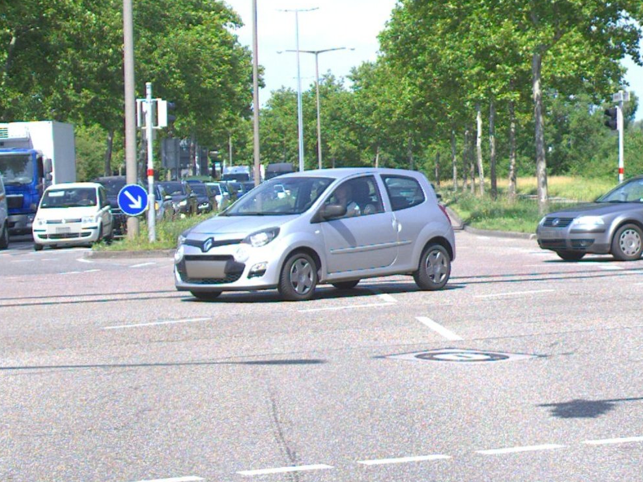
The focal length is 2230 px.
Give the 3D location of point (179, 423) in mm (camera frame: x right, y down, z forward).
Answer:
(-810, 1037, 12852)

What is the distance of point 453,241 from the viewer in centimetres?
2665

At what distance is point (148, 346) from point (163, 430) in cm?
590

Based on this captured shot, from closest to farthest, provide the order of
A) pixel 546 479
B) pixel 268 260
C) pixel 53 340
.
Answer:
pixel 546 479, pixel 53 340, pixel 268 260

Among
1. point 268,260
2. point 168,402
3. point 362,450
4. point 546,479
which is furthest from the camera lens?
point 268,260

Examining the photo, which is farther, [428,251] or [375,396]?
[428,251]

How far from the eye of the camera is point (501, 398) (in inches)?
548

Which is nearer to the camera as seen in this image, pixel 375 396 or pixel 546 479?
pixel 546 479

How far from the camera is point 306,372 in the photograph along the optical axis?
15.9 metres

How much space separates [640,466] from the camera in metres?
11.0

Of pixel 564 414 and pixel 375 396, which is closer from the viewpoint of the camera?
pixel 564 414

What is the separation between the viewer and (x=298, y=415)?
13135 mm

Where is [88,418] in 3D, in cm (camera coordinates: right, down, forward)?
(-136, 103, 1318)

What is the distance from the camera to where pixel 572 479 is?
34.6 feet

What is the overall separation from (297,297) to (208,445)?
540 inches

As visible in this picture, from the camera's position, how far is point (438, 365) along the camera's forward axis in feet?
53.8

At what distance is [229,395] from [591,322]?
7007mm

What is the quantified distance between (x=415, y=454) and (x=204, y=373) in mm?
4659

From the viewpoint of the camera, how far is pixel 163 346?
60.3ft

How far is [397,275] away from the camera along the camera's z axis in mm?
26028

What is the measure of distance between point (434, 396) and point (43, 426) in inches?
104

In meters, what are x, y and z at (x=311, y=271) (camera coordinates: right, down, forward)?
(-0.11, 0.33, 24.95)

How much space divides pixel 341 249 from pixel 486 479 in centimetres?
1496
